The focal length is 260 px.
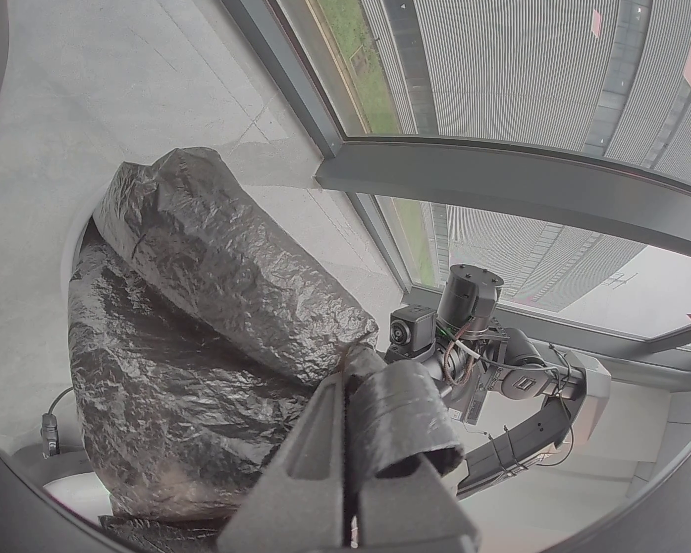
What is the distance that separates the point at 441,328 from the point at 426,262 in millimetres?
1308

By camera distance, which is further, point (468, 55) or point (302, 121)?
point (302, 121)

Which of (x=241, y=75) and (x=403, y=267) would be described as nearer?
(x=241, y=75)

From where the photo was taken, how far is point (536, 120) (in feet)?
1.36

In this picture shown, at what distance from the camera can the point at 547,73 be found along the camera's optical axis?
1.015ft

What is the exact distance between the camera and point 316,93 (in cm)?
56.1

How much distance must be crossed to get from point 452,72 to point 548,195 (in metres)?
0.33

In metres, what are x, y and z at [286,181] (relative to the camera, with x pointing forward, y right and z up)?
(0.643, -0.159, 0.251)

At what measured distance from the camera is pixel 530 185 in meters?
0.47

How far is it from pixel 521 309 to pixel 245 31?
188.9 cm

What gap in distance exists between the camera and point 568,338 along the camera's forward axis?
1.31 m

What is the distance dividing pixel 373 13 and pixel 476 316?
55.6cm

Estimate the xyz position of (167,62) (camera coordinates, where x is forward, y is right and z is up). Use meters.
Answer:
(0.292, -0.313, 0.361)

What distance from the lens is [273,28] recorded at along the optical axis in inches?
15.18

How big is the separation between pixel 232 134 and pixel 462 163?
539mm

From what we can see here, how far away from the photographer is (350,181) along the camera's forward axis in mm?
677

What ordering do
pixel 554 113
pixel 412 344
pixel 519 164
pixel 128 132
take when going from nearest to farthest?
pixel 412 344, pixel 128 132, pixel 554 113, pixel 519 164

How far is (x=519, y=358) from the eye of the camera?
0.23 m

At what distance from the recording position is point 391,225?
1.20 meters

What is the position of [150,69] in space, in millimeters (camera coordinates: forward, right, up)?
(274, -330, 335)

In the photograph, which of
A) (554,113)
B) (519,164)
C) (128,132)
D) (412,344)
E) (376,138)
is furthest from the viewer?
(376,138)

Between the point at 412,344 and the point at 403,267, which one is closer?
the point at 412,344

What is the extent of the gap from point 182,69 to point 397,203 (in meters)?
0.84
